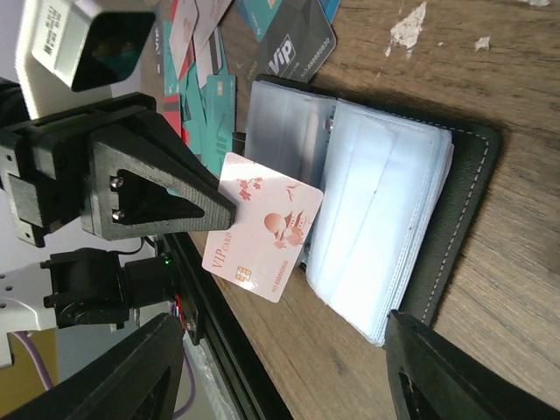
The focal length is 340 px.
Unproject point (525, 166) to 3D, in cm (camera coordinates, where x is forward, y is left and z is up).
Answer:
(10.3, -7.5, 1.3)

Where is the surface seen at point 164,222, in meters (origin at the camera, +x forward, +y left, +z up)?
(0.191, 0.064, -0.007)

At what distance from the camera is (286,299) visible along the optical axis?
0.24 m

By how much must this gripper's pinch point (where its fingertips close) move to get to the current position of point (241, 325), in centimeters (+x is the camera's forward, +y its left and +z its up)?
(21.7, 3.6, -7.2)

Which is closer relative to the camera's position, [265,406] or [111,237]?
[111,237]

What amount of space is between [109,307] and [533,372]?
406 mm

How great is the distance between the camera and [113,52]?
0.16m

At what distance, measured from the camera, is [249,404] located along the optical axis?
0.32 metres

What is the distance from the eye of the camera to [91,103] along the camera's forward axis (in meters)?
0.19

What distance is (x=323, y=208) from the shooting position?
166mm

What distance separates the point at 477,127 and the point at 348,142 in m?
0.05

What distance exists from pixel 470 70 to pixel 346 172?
0.06 metres

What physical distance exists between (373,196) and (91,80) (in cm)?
13.7

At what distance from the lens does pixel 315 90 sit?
0.18 metres

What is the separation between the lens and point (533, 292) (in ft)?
0.34

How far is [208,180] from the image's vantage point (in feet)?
0.61

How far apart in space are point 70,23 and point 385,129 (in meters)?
0.13

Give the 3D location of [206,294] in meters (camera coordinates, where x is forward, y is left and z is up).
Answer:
(0.392, 0.082, -0.097)

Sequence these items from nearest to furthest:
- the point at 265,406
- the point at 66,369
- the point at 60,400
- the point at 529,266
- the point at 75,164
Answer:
1. the point at 60,400
2. the point at 529,266
3. the point at 75,164
4. the point at 265,406
5. the point at 66,369

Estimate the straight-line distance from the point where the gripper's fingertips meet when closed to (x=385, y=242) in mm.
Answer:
63

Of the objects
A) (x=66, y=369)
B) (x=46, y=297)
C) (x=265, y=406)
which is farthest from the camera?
(x=66, y=369)

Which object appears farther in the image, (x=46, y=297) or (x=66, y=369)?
(x=66, y=369)

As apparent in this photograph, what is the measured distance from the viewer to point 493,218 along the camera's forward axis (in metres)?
0.11

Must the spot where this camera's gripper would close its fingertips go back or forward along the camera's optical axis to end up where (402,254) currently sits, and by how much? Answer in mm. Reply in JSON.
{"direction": "forward", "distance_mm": 37}

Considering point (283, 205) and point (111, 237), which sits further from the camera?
point (111, 237)

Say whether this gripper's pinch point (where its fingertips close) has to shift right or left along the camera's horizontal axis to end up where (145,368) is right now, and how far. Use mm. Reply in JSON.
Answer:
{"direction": "left", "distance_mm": 30}

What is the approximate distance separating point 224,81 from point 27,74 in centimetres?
14.7
